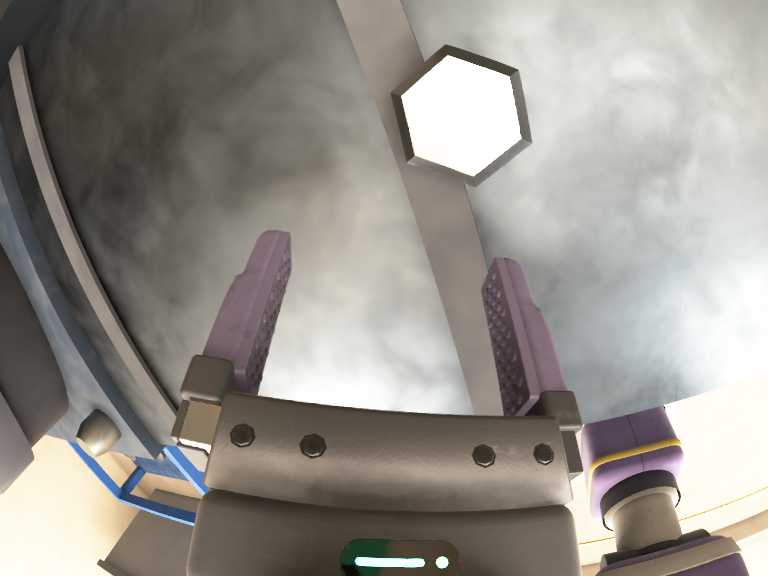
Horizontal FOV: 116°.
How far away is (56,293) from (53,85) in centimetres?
22.7

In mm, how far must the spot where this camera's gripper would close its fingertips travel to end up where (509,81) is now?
96

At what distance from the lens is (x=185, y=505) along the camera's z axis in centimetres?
229.2

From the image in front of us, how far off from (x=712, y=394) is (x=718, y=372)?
4.716 ft

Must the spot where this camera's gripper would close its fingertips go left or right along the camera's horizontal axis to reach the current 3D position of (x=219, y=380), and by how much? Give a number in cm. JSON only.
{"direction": "left", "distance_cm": 3.9}

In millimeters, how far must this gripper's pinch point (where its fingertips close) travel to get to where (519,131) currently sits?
85

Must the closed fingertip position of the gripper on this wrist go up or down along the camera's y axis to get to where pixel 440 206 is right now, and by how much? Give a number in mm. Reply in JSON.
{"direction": "up", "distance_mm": 33}

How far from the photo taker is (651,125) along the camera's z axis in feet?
0.507

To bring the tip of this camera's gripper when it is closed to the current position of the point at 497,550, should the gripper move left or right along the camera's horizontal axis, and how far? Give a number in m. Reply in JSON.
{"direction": "right", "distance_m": 0.016}

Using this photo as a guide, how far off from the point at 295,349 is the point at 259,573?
23.2 cm

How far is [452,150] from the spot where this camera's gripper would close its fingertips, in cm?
6.7

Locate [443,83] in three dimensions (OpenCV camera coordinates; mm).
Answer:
(26, -89, 148)

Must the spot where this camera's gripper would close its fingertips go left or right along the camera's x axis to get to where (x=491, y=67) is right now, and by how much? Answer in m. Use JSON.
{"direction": "right", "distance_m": 0.044}

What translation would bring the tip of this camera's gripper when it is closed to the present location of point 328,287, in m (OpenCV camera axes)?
(-0.038, 0.009, 0.112)

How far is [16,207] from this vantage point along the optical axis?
0.274 meters

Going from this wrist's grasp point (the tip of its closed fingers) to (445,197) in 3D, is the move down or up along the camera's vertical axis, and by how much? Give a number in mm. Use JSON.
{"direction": "up", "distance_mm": 38}

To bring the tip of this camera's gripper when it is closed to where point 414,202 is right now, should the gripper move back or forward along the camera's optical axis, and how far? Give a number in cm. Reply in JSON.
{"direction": "forward", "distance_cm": 6.5}

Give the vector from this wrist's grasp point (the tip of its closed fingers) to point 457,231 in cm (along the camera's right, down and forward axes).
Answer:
(3.6, -2.1, 6.7)

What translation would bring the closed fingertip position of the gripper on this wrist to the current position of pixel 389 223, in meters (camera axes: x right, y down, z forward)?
(0.001, -0.028, 0.084)

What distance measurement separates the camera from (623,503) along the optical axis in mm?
375
